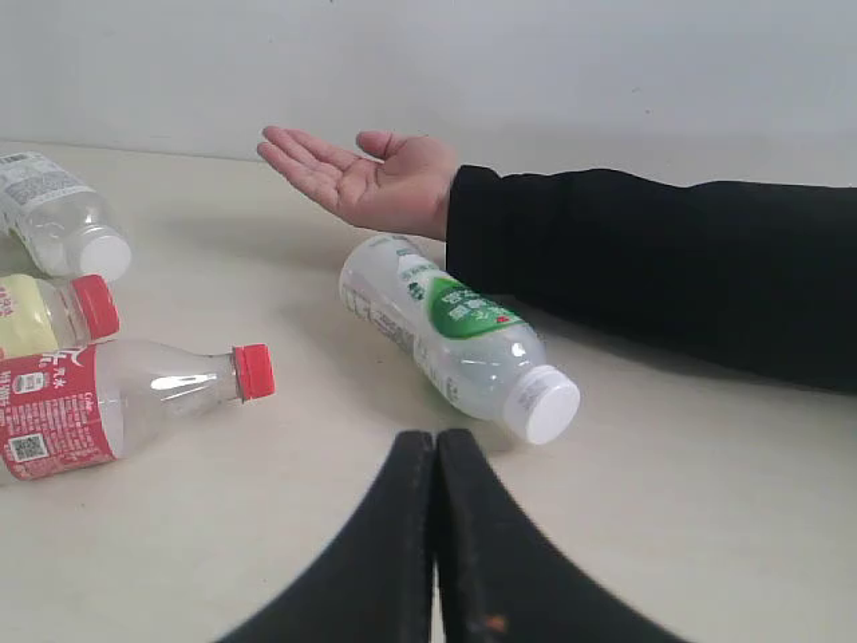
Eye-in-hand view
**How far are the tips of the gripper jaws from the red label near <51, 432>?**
Looks like 26.9 centimeters.

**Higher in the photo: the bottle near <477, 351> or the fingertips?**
In the photo, the bottle near <477, 351> appears higher than the fingertips.

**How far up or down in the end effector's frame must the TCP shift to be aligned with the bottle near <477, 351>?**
For the arm to point straight at the bottle near <477, 351>, its up/down shift in the tool frame is 8.0 centimeters down.

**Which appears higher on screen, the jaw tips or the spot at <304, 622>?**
In the photo, the jaw tips appear higher than the spot at <304, 622>.

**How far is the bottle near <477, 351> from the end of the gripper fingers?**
24.2 centimeters from the fingertips.

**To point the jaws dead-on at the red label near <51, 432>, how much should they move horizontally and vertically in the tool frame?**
It's 17.8 centimeters left and 9.7 centimeters down in the gripper's frame.

